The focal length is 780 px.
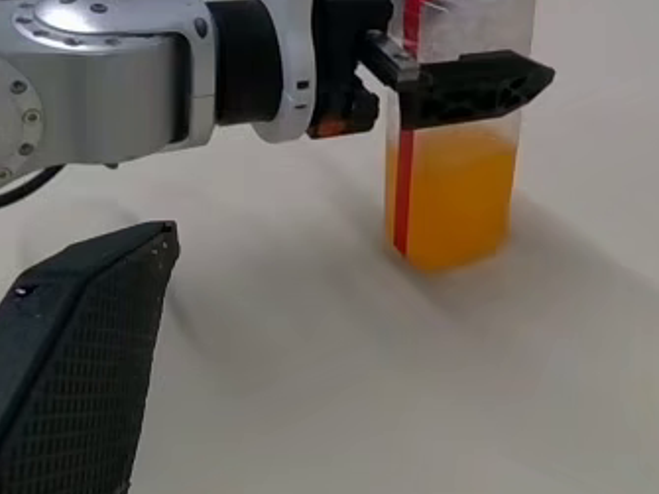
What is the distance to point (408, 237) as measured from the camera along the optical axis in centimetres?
37.5

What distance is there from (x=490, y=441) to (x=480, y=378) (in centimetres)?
3.1

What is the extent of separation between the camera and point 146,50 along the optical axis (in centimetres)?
26.6

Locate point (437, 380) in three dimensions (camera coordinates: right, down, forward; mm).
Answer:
(44, 53, 318)

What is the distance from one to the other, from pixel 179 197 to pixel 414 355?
169mm

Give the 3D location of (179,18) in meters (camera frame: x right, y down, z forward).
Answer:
(-0.054, -0.083, 0.276)

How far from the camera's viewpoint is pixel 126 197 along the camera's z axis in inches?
16.82

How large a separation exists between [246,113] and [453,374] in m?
0.135

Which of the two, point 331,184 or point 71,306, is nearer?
point 71,306

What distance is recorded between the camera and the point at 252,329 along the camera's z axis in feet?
1.122

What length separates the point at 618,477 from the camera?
0.278 metres

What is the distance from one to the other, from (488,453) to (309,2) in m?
0.179

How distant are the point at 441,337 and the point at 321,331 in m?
0.052

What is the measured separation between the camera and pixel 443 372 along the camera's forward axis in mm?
320

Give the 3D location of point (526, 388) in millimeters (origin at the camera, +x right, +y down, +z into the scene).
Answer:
(79, 56, 313)

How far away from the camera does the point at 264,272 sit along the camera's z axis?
0.374 m

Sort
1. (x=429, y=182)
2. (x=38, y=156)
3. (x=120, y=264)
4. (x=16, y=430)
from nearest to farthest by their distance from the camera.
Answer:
(x=16, y=430) < (x=120, y=264) < (x=38, y=156) < (x=429, y=182)

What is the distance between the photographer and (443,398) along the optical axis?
1.016 feet

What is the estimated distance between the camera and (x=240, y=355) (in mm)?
330

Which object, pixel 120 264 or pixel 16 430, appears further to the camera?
pixel 120 264

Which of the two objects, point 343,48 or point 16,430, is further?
point 343,48

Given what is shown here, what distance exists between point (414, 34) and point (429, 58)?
12 millimetres

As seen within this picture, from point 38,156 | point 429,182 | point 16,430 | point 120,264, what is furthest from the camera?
point 429,182
